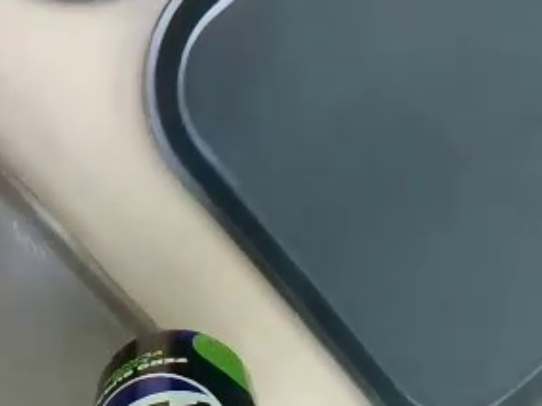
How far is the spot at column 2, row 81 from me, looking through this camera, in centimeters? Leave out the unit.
28.3
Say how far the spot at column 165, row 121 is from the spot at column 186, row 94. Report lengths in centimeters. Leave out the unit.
1.5
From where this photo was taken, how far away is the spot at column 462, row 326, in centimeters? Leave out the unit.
32.9
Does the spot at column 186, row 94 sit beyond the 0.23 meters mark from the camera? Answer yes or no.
Yes.
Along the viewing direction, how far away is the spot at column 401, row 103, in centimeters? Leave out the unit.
30.5
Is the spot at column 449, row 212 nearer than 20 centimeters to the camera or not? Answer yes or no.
No.
